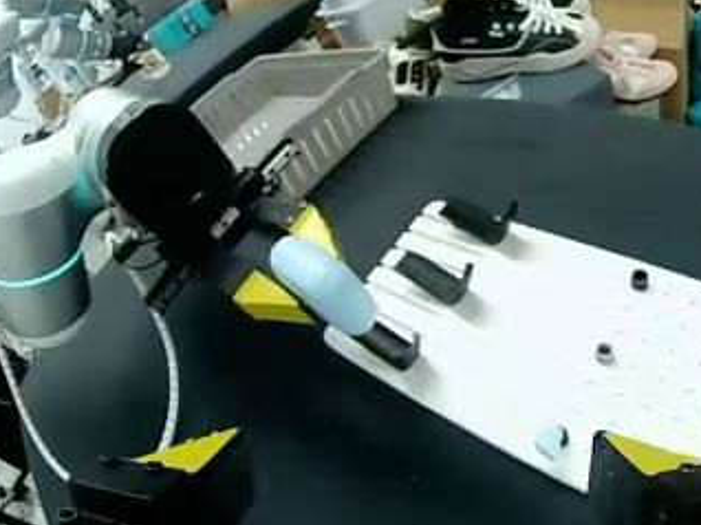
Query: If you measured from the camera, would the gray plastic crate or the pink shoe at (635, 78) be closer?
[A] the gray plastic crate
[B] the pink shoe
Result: [A] the gray plastic crate
